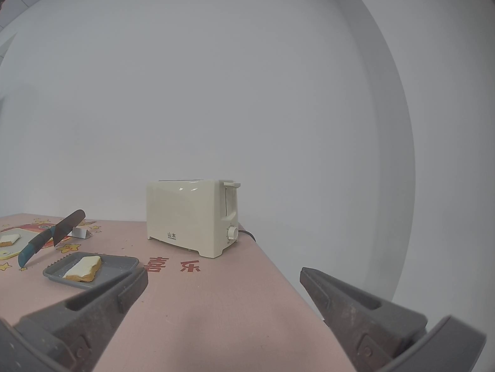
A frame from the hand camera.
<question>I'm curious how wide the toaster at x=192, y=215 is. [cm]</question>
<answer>Approximately 14.8 centimetres.</answer>
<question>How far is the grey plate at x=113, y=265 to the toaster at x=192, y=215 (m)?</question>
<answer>About 0.187 metres apart.</answer>
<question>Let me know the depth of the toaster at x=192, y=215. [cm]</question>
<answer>That's 33.6 centimetres.</answer>
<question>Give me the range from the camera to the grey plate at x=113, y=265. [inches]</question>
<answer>About 10.0 inches.</answer>
